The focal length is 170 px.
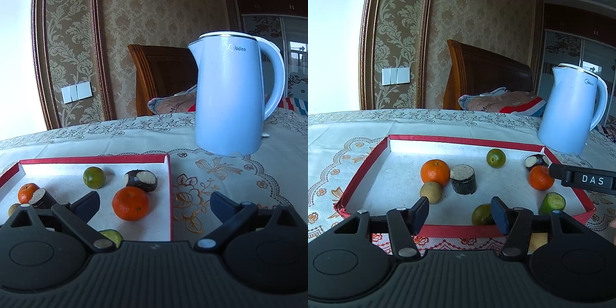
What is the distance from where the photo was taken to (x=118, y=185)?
264mm

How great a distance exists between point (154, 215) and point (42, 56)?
0.927 meters

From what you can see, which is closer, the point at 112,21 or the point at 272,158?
the point at 272,158

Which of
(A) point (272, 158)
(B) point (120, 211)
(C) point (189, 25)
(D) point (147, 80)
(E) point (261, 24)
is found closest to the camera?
(B) point (120, 211)

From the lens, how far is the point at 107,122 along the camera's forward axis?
580 mm

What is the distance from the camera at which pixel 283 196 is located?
0.647 ft

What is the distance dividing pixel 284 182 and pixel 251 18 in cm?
375.7

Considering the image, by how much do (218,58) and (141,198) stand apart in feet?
0.847

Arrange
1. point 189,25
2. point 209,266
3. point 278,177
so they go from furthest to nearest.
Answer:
point 189,25 > point 278,177 > point 209,266

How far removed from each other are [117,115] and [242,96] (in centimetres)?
99.8

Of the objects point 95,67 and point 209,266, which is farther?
point 95,67

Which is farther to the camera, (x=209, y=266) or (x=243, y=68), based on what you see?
(x=243, y=68)

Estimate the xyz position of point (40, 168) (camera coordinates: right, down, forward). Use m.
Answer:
(-0.229, 0.031, 0.303)

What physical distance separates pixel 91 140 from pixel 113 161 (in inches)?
7.65

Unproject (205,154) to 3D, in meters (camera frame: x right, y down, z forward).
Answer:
(0.098, 0.001, 0.327)

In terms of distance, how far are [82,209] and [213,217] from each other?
155mm

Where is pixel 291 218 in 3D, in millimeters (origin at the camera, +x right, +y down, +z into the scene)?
(65, 31, 61)

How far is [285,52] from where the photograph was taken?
214.2 cm

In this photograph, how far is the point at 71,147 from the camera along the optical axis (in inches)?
16.57

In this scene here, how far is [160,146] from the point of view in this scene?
37.7 centimetres

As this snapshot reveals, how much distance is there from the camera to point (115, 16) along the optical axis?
910 mm

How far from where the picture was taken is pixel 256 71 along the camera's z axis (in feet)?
0.841

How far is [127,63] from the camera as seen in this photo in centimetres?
110.4
